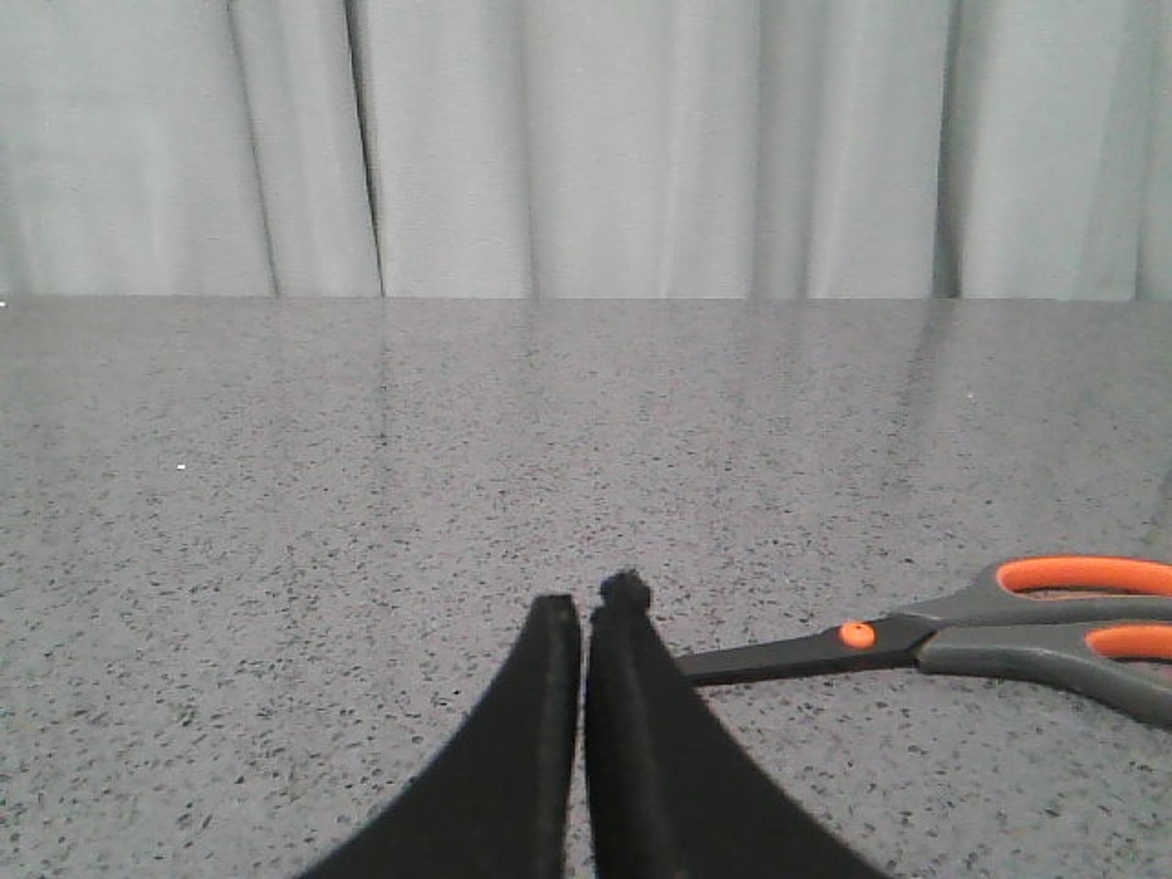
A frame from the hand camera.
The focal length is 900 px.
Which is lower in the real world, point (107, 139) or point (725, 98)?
Point (107, 139)
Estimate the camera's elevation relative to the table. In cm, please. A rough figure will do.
17 cm
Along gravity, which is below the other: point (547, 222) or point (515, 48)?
Point (547, 222)
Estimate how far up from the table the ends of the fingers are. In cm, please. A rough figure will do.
10 cm
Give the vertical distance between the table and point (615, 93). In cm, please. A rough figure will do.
14 cm
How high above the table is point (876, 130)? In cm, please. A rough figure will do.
12 cm
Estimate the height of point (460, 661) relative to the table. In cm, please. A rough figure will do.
0 cm
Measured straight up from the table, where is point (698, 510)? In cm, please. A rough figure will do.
0 cm
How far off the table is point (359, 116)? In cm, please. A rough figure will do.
12 cm
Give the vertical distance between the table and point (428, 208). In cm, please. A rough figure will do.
6 cm
